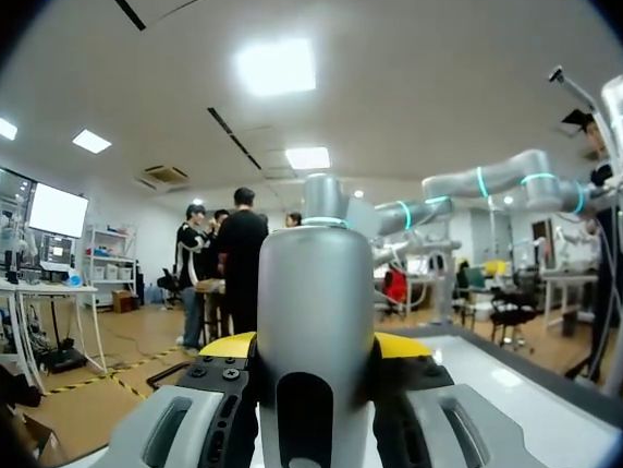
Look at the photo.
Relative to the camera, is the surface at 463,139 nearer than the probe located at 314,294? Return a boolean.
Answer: False
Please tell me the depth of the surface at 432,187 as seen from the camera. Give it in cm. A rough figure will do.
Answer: The surface at 432,187 sits about 73 cm away.
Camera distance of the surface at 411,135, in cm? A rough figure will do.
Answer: Approximately 263 cm.
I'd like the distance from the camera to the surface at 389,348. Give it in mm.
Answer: About 82 mm.
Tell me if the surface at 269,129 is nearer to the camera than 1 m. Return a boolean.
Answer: False
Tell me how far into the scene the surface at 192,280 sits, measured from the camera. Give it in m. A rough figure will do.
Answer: Close to 2.25 m.
